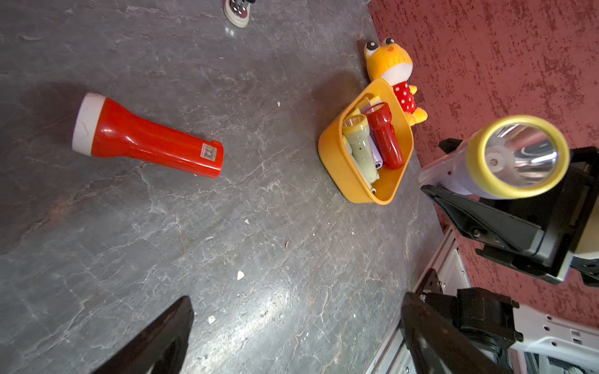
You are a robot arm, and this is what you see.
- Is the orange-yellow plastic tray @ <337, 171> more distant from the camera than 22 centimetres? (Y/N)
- Y
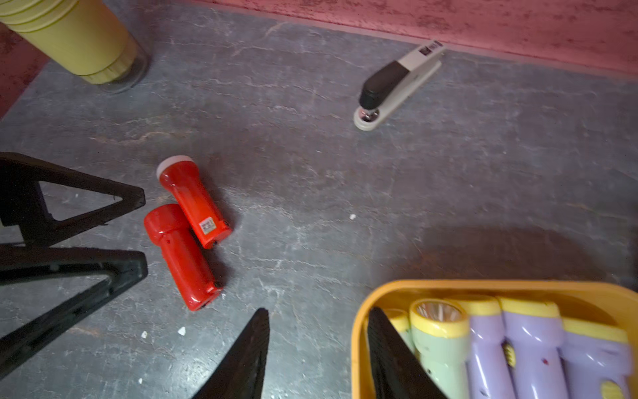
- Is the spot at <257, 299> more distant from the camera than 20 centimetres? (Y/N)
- Y
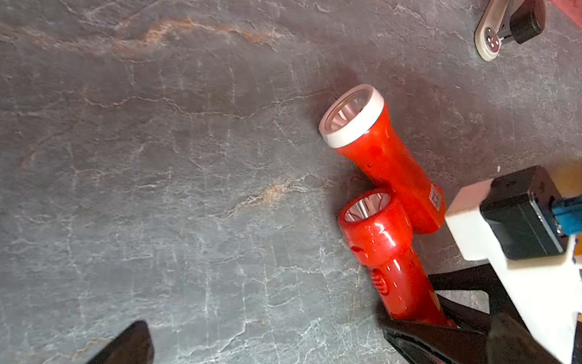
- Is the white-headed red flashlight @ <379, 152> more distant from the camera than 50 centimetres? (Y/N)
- N
